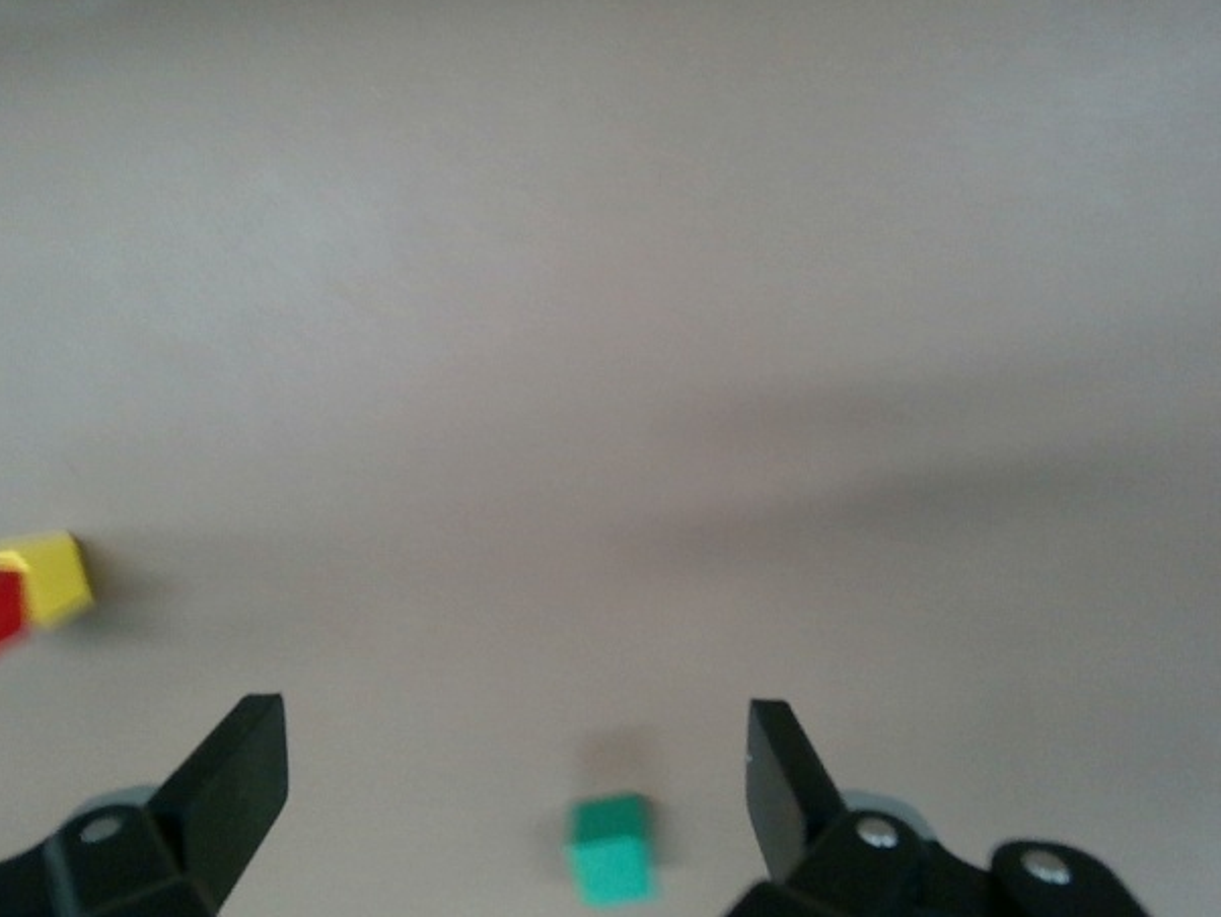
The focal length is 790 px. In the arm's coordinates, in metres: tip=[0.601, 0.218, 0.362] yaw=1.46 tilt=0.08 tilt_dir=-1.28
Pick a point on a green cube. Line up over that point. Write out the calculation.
Green cube: at (609, 844)
Where the gripper would land: (594, 443)
Offset right in the picture ≈ 0.008 m
Offset up in the picture ≈ -0.265 m
Picture right, in the arm's axes = (cos(yaw), sin(yaw)) = (cos(1.46), sin(1.46)) = (0.111, 0.994)
Picture up, in the arm's axes = (-sin(yaw), cos(yaw)) = (-0.994, 0.111)
Move = offset right × picture right + offset up × picture up = 0.008 × (0.111, 0.994) + (-0.265) × (-0.994, 0.111) = (0.264, -0.021) m
New position = tip + move = (0.601, 0.218) + (0.264, -0.021) = (0.865, 0.197) m
Distance to move = √(0.264² + (-0.021)²) = 0.265 m
Lined up to begin with (within 0.02 m)? 0.265 ≥ 0.02, so no
